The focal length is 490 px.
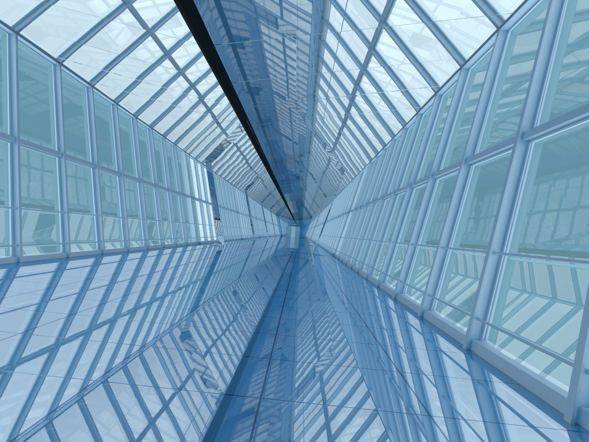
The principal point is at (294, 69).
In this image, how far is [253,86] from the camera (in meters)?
9.67

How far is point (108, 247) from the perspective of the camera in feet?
94.8

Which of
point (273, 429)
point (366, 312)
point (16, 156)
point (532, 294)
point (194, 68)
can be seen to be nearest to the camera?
point (273, 429)

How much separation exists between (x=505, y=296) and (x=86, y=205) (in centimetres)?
2462

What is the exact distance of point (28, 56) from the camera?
132 feet

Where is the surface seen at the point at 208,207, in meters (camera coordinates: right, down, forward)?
(-4.44, 7.13, 25.13)

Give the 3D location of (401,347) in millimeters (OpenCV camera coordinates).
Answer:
(1027, 2667, 4663)

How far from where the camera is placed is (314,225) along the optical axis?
61.2m

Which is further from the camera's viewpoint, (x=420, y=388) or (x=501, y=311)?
(x=501, y=311)

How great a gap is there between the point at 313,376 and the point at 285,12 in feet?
14.2

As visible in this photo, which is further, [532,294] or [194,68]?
[532,294]

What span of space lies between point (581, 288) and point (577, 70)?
1674cm

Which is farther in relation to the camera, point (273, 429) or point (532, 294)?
point (532, 294)

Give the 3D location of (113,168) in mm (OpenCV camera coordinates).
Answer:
(-11866, 6481, 31842)

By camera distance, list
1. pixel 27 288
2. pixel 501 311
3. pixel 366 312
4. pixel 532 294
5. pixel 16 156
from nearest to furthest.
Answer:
pixel 27 288, pixel 366 312, pixel 16 156, pixel 501 311, pixel 532 294

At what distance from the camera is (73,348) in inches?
142

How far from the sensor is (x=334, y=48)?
814 centimetres

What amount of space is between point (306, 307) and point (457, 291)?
1789 cm

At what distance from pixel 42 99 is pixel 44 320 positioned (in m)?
36.7

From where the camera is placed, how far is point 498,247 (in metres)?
5.18

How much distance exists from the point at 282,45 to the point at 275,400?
539cm

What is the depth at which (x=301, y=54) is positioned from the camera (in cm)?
825

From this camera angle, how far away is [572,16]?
4144 cm
